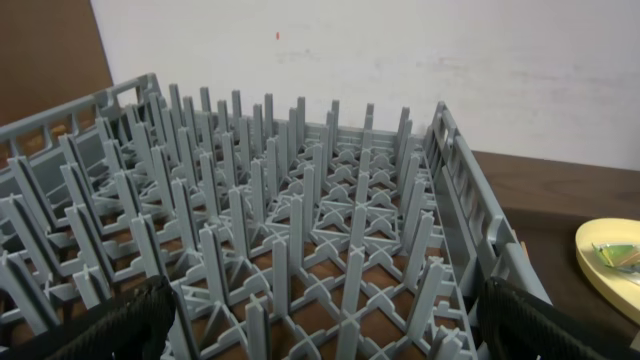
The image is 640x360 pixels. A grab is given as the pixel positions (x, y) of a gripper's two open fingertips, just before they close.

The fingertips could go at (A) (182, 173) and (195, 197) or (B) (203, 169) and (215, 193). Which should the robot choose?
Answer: B

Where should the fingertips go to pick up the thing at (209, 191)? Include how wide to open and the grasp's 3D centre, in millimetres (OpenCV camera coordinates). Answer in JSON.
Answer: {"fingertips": [[193, 185], [227, 180]], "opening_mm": 35, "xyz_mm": [-119, 2, 345]}

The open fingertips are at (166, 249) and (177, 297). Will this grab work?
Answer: No

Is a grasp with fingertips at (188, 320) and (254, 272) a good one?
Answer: No

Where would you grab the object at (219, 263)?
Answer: [[186, 261], [237, 259]]

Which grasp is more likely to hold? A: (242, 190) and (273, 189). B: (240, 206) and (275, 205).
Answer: A

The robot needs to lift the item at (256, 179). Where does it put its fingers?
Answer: [[241, 189], [273, 188]]

